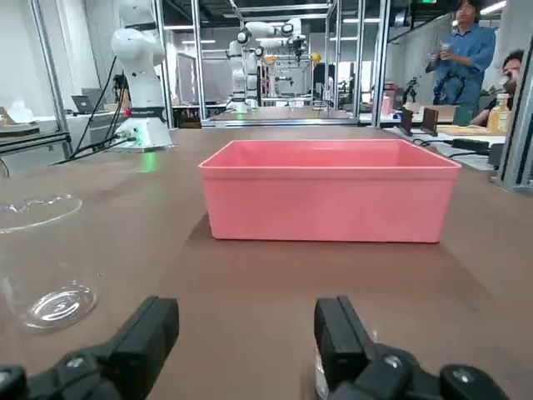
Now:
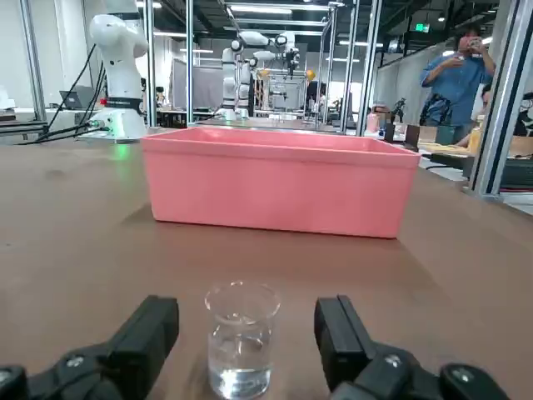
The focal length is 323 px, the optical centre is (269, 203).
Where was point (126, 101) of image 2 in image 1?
[149, 110]
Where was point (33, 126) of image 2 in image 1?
[57, 137]
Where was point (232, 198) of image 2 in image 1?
[285, 216]
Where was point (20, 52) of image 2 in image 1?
[30, 60]
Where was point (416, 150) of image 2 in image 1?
[436, 135]
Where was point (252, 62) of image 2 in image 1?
[258, 51]
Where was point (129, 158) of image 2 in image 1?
[159, 168]
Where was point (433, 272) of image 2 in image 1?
[479, 277]
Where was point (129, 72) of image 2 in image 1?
[150, 82]
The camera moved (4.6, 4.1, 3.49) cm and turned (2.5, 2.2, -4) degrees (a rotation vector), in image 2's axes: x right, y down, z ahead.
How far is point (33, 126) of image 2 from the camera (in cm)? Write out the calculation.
Match in image 1: (57, 137)
Lens distortion: small
Without the rotation = (57, 137) rotated by (-2.5, -2.2, 4) degrees = (46, 135)
Parallax in x = 46 − 33 = 13 px
Pixels from centre = 46 − 269 = -223 px
Depth = (focal length × move right − pixels from centre × move ahead) ÷ parallax = (323 × 4.6 − (-223) × 3.49) ÷ 13 = (1485.8 − (-778.27)) ÷ 13 = 2264.07 ÷ 13 = 174.2 cm
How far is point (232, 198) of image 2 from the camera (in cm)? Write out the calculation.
Match in image 1: (285, 216)
Lens distortion: small
Without the rotation = (285, 216) rotated by (-2.5, -2.2, 4) degrees = (271, 231)
Parallax in x = 271 − 232 = 39 px
Pixels from centre = 271 − 269 = 2 px
Depth = (focal length × move right − pixels from centre × move ahead) ÷ parallax = (323 × 4.6 − 2 × 3.49) ÷ 39 = (1485.8 − 6.98) ÷ 39 = 1478.82 ÷ 39 = 37.9 cm
